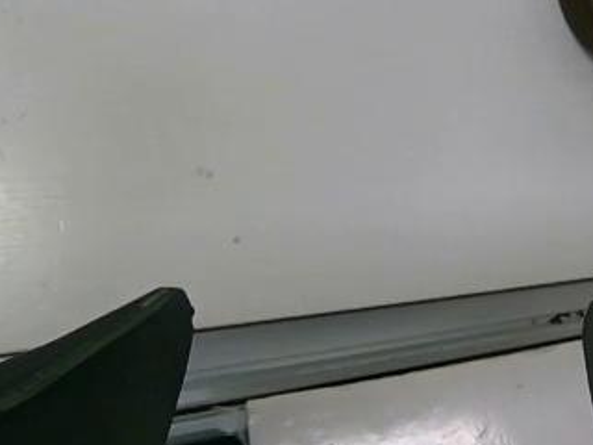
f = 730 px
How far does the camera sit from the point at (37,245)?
Approximately 14.8 inches
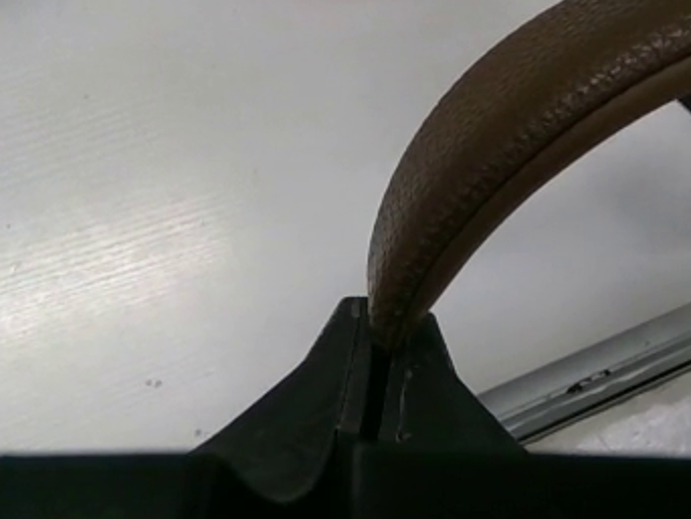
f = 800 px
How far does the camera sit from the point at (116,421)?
Approximately 19.4 inches
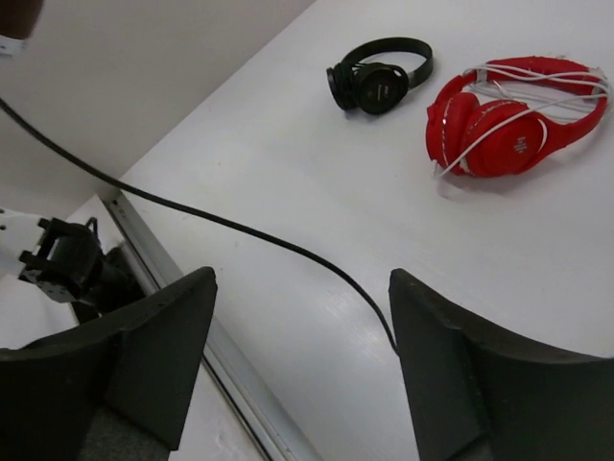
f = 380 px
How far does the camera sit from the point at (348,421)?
Approximately 13.7 inches
